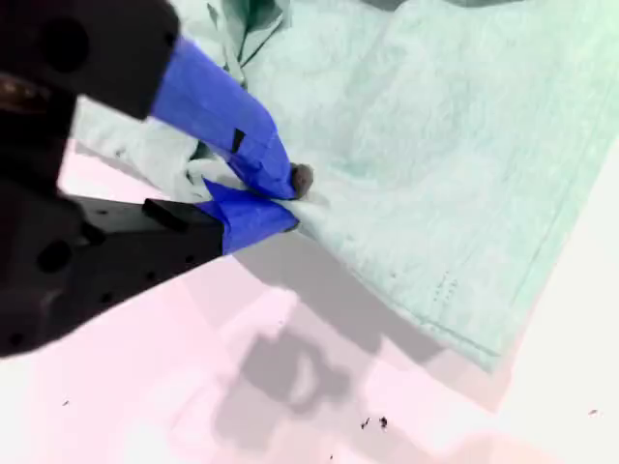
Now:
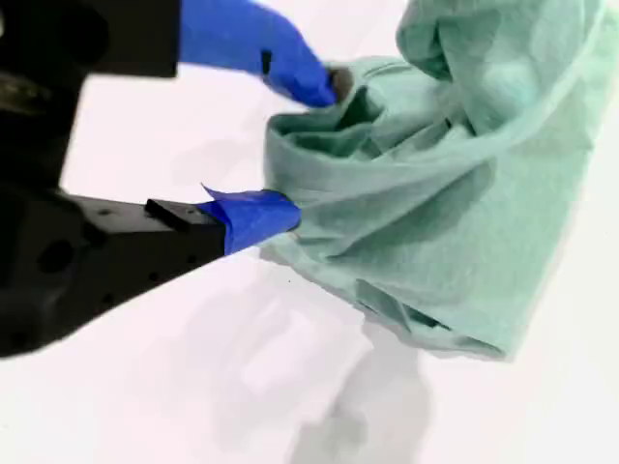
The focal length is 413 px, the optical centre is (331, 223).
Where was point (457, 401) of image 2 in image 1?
[259, 292]
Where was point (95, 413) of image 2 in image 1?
out of view
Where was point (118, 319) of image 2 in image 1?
out of view
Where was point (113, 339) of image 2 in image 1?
out of view
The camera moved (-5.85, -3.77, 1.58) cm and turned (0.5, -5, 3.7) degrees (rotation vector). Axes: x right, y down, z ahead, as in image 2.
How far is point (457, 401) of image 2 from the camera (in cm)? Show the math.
Same point in image 1: (259, 292)
Lens distortion: too large to triangulate
Depth ≈ 15.4 cm
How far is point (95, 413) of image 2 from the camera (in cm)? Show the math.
Same point in image 1: out of view, so can't triangulate
Depth ≈ 27.6 cm
